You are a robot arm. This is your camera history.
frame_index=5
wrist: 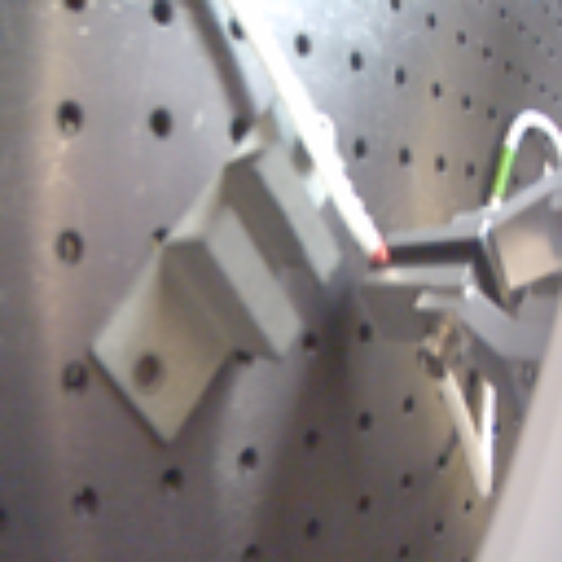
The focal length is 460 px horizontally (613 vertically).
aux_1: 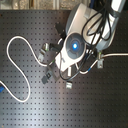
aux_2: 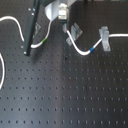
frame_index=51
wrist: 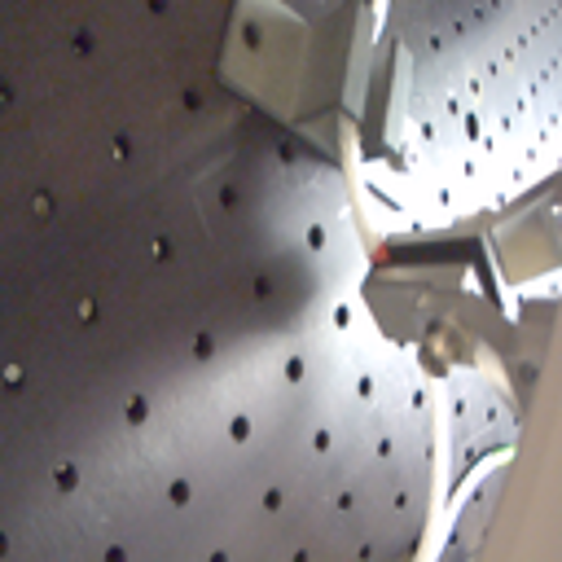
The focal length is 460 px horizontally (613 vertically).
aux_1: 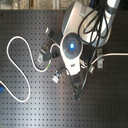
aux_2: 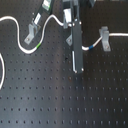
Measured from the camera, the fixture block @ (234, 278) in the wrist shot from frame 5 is 10.0 centimetres away.
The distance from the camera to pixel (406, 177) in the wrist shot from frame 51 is 18.2 centimetres.
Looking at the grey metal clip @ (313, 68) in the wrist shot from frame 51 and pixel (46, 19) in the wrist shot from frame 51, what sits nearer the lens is pixel (46, 19) in the wrist shot from frame 51.
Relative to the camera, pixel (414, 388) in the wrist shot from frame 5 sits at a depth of 18.1 centimetres.
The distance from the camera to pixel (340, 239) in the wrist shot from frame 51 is 16.5 centimetres.
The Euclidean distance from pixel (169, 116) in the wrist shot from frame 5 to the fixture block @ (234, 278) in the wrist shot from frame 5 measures 4.5 centimetres.
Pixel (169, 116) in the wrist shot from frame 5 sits 12.1 centimetres from the camera.
